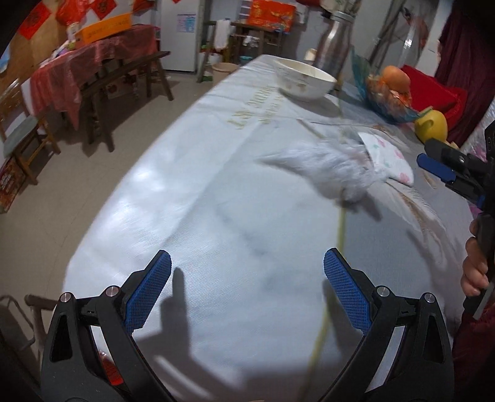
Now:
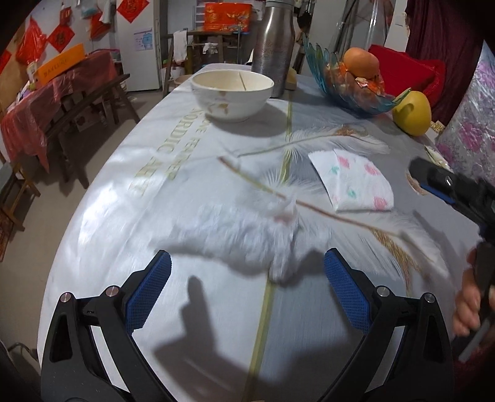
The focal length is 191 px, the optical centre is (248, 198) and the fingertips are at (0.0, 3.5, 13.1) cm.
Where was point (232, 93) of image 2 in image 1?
[311, 78]
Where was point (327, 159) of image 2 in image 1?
[370, 138]
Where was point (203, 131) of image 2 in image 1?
[280, 101]
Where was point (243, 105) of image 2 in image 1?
[315, 89]
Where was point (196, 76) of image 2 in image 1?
[277, 60]
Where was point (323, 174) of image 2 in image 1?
[368, 147]
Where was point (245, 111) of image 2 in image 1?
[313, 94]
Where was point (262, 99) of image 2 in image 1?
[326, 89]
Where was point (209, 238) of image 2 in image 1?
[304, 161]
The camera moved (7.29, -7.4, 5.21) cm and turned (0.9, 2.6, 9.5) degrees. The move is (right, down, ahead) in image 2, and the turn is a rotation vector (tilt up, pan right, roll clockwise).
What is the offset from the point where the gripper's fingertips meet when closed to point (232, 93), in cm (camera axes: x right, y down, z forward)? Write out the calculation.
In image 1: (311, 78)
Lens distortion: too large to triangulate
Depth ~ 19.3 cm
Right of the camera ~ -1.8 cm
Down from the camera ~ -11.9 cm
From the fingertips = (right, down, depth) - fingertips = (-1.8, -11.9, 19.3) - (0.0, 3.5, 13.1) = (-1.8, -15.4, 6.2) cm
Would closing now pinch that exact spot? no
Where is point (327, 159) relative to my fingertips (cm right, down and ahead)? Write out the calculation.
In image 1: (370, 138)
Lens distortion: too large to triangulate
Depth ~ 20.2 cm
Right of the camera ~ 9.0 cm
Down from the camera ~ -4.5 cm
From the fingertips = (right, down, depth) - fingertips = (9.0, -4.5, 20.2) - (0.0, 3.5, 13.1) = (9.0, -8.0, 7.1) cm
Would closing now pinch that exact spot? no
